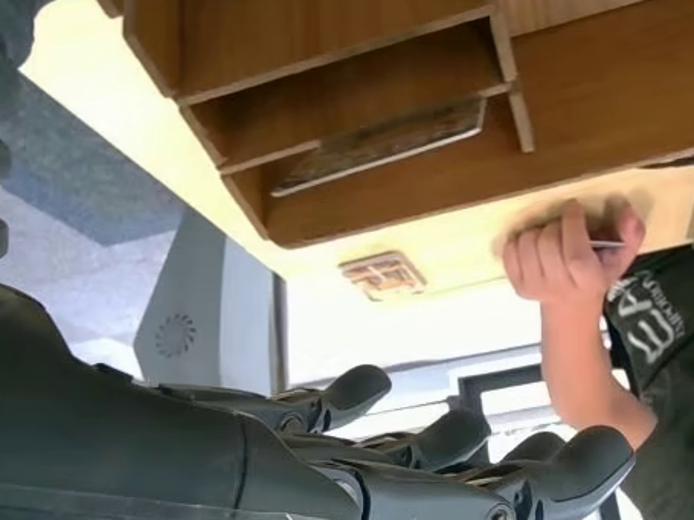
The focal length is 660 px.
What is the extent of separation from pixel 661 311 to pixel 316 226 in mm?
795

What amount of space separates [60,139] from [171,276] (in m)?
0.467

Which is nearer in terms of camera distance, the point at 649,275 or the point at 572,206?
the point at 572,206

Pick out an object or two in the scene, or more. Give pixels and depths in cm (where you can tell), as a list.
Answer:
- flat patterned card (379, 144)
- thin flat card (604, 243): 52.3 cm

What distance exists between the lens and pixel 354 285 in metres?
0.616

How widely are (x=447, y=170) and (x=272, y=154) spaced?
0.190ft

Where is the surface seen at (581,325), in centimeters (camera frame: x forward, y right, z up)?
(59.0, 22.1, -6.1)

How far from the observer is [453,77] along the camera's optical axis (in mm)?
202

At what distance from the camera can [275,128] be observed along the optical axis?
22.3 cm

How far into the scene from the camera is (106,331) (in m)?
2.699

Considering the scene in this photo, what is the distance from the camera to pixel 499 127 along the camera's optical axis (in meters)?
0.221

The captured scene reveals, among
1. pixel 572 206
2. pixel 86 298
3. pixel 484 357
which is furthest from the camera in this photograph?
pixel 484 357

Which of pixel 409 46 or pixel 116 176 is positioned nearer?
pixel 409 46

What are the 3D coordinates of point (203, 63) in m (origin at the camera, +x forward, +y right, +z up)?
(0.211, -0.042, 0.060)

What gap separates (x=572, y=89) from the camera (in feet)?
0.707

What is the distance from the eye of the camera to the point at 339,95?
217 mm

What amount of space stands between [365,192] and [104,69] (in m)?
0.192

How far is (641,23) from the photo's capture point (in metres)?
0.215
